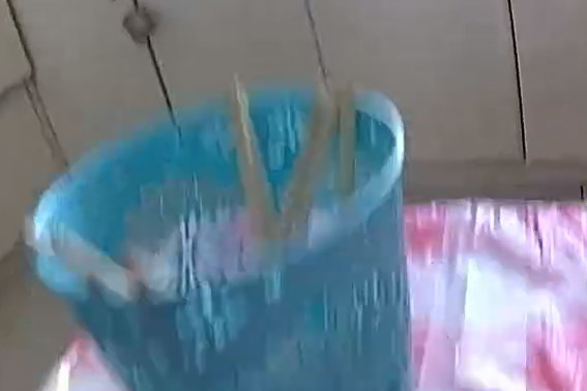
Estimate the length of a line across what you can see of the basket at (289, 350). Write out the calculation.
Real size ≈ 10.3 cm
Edge pixels: (84, 328), (408, 317)
Size in pixels = sqrt((408 - 84)^2 + (328 - 317)^2) = 324 px
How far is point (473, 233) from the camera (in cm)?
41.2
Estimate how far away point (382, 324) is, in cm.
19.9
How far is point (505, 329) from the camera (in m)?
0.336
